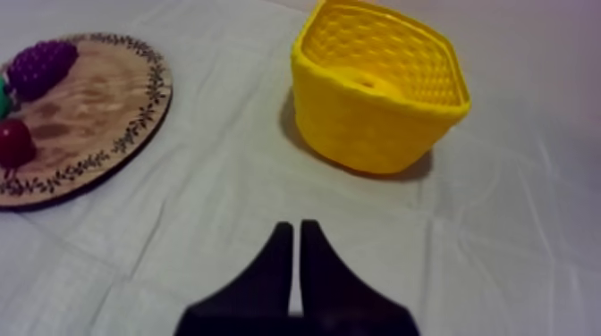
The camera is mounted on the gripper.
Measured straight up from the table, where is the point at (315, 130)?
It's 0.032 metres up.
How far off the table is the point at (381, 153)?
Its height is 0.038 metres.
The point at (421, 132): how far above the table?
It's 0.078 metres up.
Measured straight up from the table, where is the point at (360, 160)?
It's 0.020 metres up.
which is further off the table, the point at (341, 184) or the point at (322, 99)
The point at (322, 99) is higher.
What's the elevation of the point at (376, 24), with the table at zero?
It's 0.080 metres up.
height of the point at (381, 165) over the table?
Its height is 0.020 metres.
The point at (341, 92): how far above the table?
Its height is 0.094 metres.
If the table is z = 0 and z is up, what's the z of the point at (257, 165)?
Its height is 0.000 metres.
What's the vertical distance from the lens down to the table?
The camera is at 0.257 metres.
